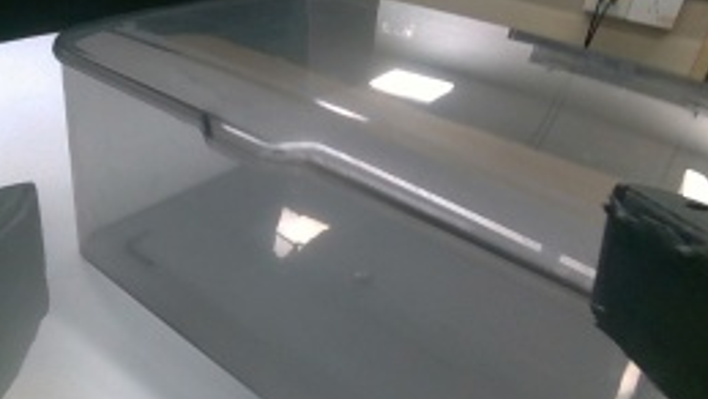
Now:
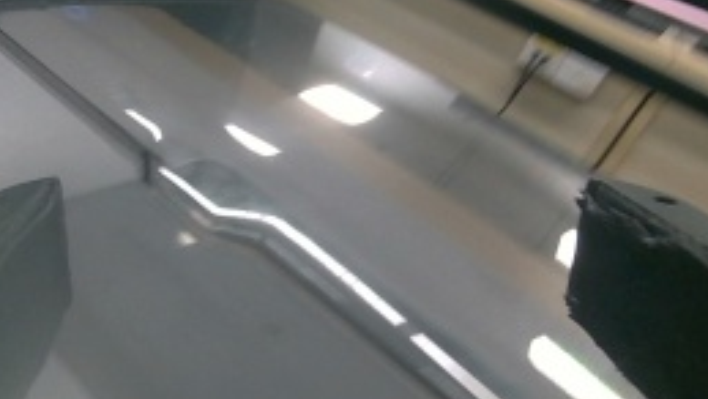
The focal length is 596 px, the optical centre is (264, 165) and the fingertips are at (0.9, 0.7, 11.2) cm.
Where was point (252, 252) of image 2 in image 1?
[304, 168]
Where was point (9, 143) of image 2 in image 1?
[98, 156]
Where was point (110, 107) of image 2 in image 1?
[167, 87]
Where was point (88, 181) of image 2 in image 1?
[180, 179]
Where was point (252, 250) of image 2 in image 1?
[303, 166]
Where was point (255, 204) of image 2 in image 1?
[302, 133]
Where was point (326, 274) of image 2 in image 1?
[393, 185]
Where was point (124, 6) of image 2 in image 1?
[176, 16]
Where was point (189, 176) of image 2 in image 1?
[247, 126]
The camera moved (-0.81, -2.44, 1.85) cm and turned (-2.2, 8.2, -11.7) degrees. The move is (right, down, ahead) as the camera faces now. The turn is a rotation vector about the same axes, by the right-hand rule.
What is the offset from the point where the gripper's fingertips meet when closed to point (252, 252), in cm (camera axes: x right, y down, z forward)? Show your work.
In image 1: (304, 168)
Lens distortion: small
Corrected for the turn = (304, 168) rotated by (2.2, -8.2, 11.7) degrees = (220, 145)
Parallax in y = 145 - 252 = -107 px
Pixels from centre = 145 - 165 = -20 px
Depth = (focal length * move down - pixels from centre * move ahead) / parallax = (596 * (-2.44) - (-20) * 1.85) / (-107) = (-1454.24 - (-37)) / (-107) = -1417.24 / (-107) = 13.2 cm
Right of the camera = (x - centre x) * depth / focal length = (252 - 264) * 13.2 / 596 = -0.3 cm
Down from the camera = (y - centre y) * depth / focal length = (252 - 165) * 13.2 / 596 = 1.9 cm
From the fingertips = (right, down, depth) - fingertips = (-0.3, 1.9, 13.2) - (0.9, 0.7, 11.2) = (-1.2, 1.2, 2.0) cm
Would closing now pinch that exact spot? no
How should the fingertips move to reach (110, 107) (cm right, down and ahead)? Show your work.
In image 1: (167, 87)
Lens distortion: small
Corrected for the turn = (167, 87) rotated by (2.2, -8.2, 11.7) degrees = (98, 33)
Parallax in y = 33 - 107 = -74 px
Pixels from centre = 33 - 165 = -132 px
Depth = (focal length * move down - pixels from centre * move ahead) / parallax = (596 * (-2.44) - (-132) * 1.85) / (-74) = (-1454.24 - (-244.2)) / (-74) = -1210.04 / (-74) = 16.4 cm
Right of the camera = (x - centre x) * depth / focal length = (110 - 264) * 16.4 / 596 = -4.2 cm
Down from the camera = (y - centre y) * depth / focal length = (107 - 165) * 16.4 / 596 = -1.6 cm
From the fingertips = (right, down, depth) - fingertips = (-4.2, -1.6, 16.4) - (0.9, 0.7, 11.2) = (-5.1, -2.3, 5.2) cm
Would closing now pinch that exact spot? no
